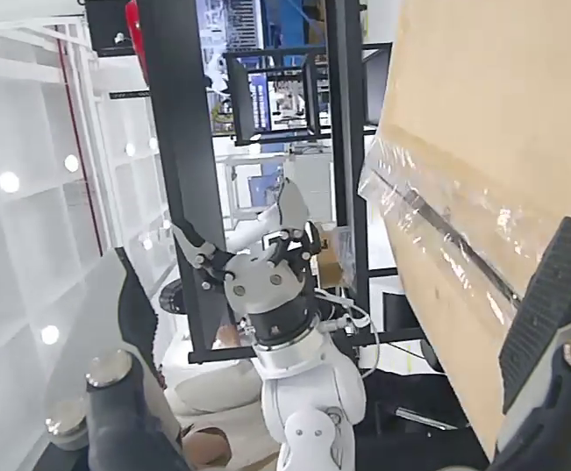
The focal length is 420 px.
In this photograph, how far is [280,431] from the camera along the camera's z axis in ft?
1.496

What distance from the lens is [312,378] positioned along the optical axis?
440 millimetres

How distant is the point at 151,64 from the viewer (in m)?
0.694

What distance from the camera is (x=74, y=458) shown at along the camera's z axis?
8.1 cm

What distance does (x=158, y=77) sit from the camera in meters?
0.702

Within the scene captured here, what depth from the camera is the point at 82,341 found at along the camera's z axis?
0.096 metres

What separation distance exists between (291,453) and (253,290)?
17.1cm

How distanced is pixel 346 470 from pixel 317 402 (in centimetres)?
7.7

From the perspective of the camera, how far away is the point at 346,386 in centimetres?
44.1

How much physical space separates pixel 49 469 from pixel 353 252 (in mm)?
783

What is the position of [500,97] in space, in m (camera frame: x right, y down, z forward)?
(0.086, -0.053, 0.157)

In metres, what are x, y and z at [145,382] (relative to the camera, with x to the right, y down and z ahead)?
(-0.025, 0.027, 0.082)

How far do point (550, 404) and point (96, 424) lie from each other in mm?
73

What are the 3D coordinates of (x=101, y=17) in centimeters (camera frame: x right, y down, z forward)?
(-146.4, -168.2, 346.9)

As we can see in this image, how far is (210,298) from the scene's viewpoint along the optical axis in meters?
0.888

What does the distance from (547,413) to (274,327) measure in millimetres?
371

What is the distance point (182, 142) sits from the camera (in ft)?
2.501
